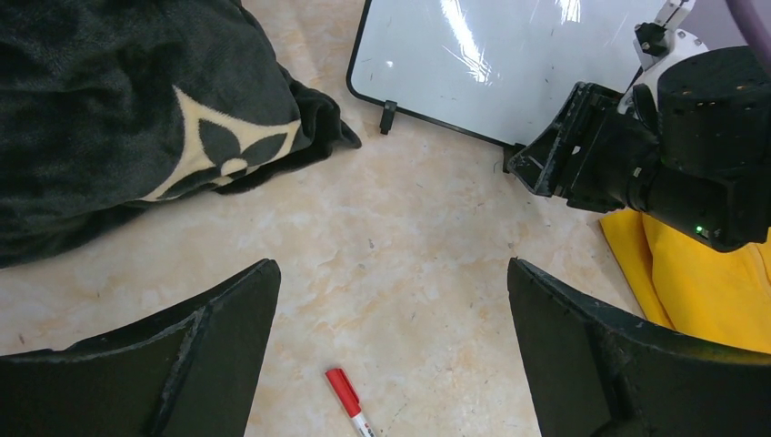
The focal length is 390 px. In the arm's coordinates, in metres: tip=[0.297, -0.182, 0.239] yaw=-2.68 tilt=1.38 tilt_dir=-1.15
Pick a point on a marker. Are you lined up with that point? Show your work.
Marker: pixel (335, 375)
Spot straight below the gripper: (342, 363)
Gap right in the image ≈ -0.006 m
Gap up in the image ≈ -0.012 m
Image right, in the arm's axes = (cos(yaw), sin(yaw)) = (cos(-2.68), sin(-2.68)) = (-0.895, -0.445)
Image up, in the arm's axes = (-sin(yaw), cos(yaw)) = (0.445, -0.895)
Move = gap right × image right + gap up × image up = -0.006 × (-0.895, -0.445) + (-0.012) × (0.445, -0.895) = (0.000, 0.013) m
Target = tip + move = (0.297, -0.182) + (0.000, 0.013) = (0.297, -0.169) m
Length of the move = √(0.000² + 0.013²) = 0.013 m
Lined up (within 0.02 m)? 0.013 < 0.02, so yes
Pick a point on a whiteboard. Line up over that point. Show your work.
Whiteboard: pixel (477, 63)
Spot straight below the gripper: (342, 363)
Gap right in the image ≈ 0.117 m
Gap up in the image ≈ 0.289 m
Image right, in the arm's axes = (cos(yaw), sin(yaw)) = (cos(-2.68), sin(-2.68)) = (-0.895, -0.445)
Image up, in the arm's axes = (-sin(yaw), cos(yaw)) = (0.445, -0.895)
Move = gap right × image right + gap up × image up = 0.117 × (-0.895, -0.445) + 0.289 × (0.445, -0.895) = (0.024, -0.311) m
Target = tip + move = (0.297, -0.182) + (0.024, -0.311) = (0.321, -0.493) m
Length of the move = √(0.024² + (-0.311)²) = 0.312 m
Already lined up (within 0.02 m)? 0.312 ≥ 0.02, so no
